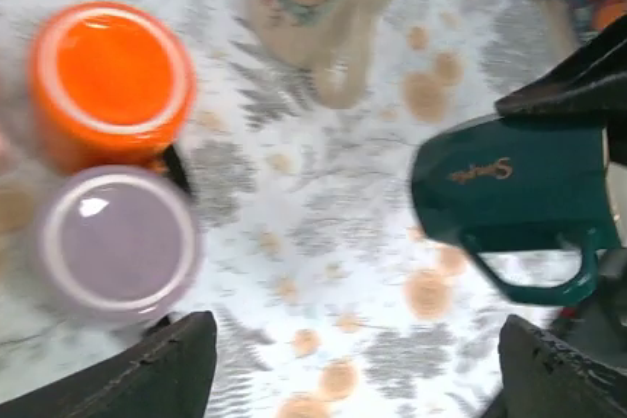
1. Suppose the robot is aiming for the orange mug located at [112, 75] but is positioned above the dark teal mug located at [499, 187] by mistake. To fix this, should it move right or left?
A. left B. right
A.
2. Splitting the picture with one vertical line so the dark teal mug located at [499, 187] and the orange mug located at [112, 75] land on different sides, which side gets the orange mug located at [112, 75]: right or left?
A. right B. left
B.
